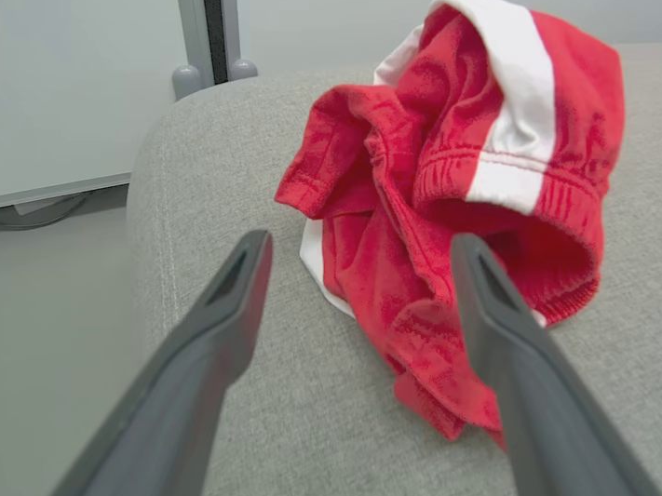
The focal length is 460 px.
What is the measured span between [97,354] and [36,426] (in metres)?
0.097

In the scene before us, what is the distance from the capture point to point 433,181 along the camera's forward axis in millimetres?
142

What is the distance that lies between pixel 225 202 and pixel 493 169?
173mm

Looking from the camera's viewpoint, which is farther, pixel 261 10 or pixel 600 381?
pixel 261 10

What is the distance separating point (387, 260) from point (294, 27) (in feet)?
1.871

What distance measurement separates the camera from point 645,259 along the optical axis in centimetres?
22.0

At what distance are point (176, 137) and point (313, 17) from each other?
0.403m

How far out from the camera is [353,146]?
198mm

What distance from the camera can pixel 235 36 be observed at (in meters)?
0.623

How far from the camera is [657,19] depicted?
2.770 feet

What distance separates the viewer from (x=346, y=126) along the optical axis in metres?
0.193

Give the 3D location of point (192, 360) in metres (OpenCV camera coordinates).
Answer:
(-0.022, 0.017, 0.073)

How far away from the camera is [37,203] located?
74.7 cm

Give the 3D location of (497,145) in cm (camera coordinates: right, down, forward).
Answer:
(5.1, -3.1, 13.4)

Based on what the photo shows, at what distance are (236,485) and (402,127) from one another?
142mm

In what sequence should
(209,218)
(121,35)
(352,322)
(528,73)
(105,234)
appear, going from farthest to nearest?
(105,234) → (121,35) → (209,218) → (352,322) → (528,73)

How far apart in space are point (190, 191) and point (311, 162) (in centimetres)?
11.7

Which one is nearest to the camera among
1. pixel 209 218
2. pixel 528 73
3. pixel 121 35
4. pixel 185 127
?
pixel 528 73

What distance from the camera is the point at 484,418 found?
0.465ft

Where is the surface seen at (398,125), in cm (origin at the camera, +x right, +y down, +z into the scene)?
(2.4, -4.4, 16.0)

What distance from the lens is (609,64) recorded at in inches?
5.44

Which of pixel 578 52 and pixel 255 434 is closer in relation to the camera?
pixel 578 52
